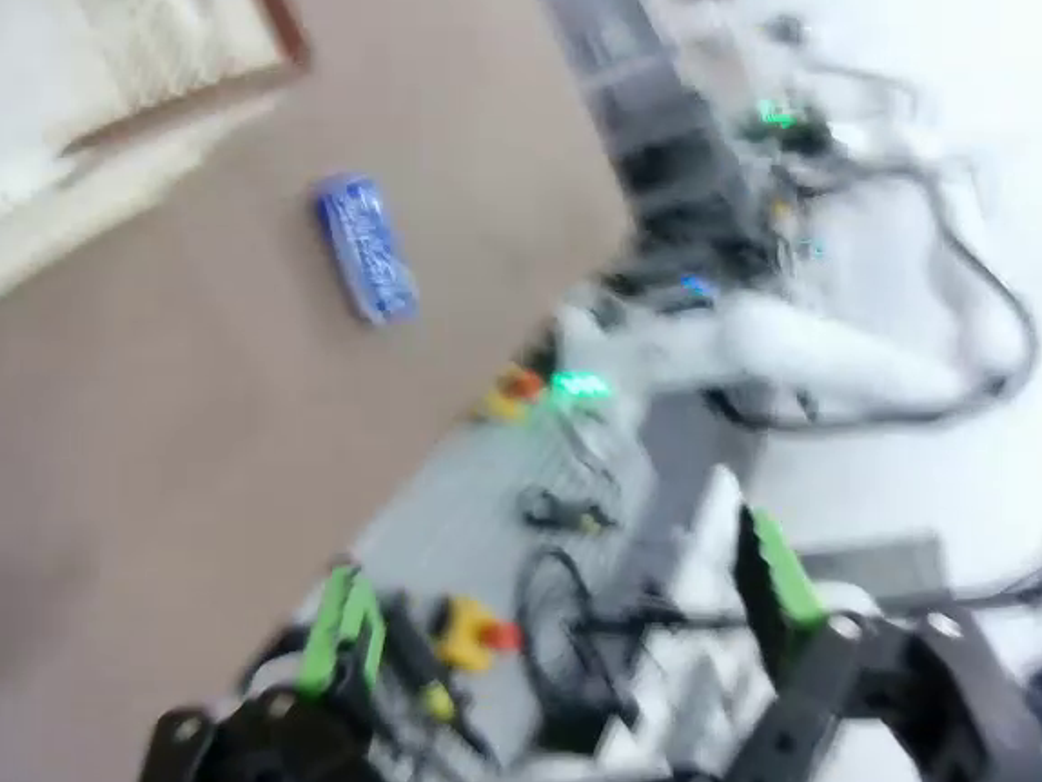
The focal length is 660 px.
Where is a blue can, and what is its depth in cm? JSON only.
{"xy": [347, 202], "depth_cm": 54.7}
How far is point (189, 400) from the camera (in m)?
0.45
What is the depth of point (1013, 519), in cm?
261.4
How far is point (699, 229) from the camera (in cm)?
281.4
